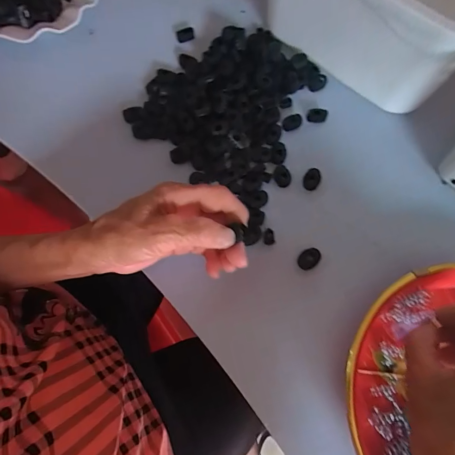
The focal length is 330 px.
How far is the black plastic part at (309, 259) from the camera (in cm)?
30.6
